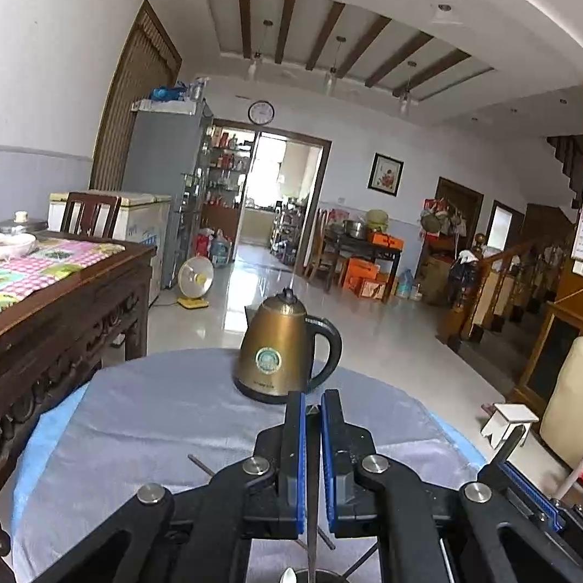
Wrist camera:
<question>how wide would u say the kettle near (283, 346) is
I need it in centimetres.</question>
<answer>Close to 21.1 cm.</answer>
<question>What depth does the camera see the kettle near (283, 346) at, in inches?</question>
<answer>26.4 in, roughly.</answer>
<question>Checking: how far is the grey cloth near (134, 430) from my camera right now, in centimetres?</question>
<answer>49.9 cm or so.</answer>
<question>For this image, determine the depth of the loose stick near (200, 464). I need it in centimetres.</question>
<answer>About 47.6 cm.</answer>
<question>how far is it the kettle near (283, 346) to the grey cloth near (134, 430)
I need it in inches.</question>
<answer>That's roughly 13.2 in.</answer>
